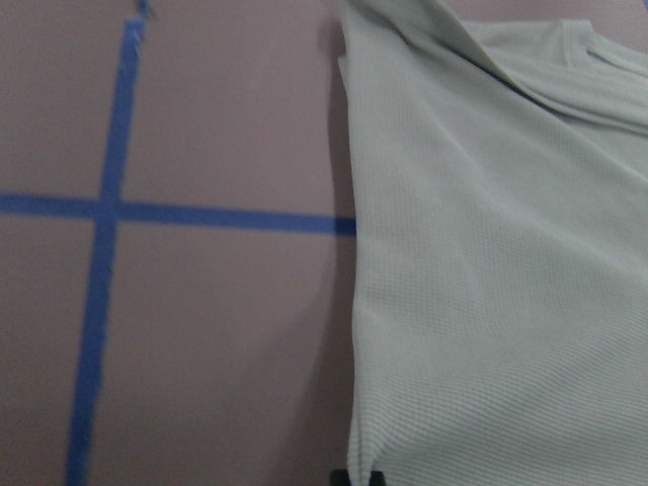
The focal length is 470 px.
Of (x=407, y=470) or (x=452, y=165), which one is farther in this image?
(x=452, y=165)

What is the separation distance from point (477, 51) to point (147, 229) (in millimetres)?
237

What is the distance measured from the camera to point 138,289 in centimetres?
20.3

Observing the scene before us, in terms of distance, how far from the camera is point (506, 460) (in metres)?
0.21

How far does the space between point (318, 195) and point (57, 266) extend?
0.401 ft

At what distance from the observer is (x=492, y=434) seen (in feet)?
0.66

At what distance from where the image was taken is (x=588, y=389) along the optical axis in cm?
22.8

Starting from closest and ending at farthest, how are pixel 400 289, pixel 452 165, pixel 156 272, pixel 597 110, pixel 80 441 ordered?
pixel 80 441 < pixel 156 272 < pixel 400 289 < pixel 452 165 < pixel 597 110

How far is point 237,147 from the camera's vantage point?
24.0 cm

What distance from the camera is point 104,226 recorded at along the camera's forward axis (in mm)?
209

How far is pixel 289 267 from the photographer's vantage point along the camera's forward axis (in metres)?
0.22

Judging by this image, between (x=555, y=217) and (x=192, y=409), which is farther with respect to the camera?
(x=555, y=217)

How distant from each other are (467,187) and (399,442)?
14.3 centimetres

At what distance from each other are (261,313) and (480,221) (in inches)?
5.02

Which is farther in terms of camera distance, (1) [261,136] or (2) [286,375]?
(1) [261,136]

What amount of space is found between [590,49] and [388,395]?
30.8 cm

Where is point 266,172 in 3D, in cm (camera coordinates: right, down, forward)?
(-2.9, -3.7, 23.8)

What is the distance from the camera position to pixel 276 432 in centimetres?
19.9

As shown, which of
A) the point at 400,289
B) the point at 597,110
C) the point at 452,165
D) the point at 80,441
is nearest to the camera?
the point at 80,441

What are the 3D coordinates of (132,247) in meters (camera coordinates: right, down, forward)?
(-0.085, 0.001, 0.209)

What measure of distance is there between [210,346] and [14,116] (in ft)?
0.46

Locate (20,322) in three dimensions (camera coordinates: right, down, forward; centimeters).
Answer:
(-12.1, 3.1, 18.7)

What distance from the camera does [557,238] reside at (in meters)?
0.26
